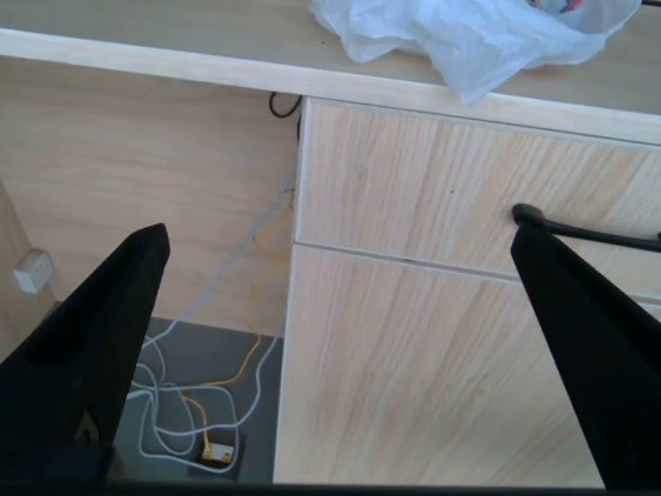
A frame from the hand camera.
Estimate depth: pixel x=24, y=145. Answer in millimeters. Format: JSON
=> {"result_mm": 938}
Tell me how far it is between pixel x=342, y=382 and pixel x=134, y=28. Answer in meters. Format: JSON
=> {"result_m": 0.394}
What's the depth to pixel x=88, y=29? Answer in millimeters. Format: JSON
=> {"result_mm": 294}
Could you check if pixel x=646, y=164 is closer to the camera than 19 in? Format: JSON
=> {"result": true}
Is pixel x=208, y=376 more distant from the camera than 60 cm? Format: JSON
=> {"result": true}
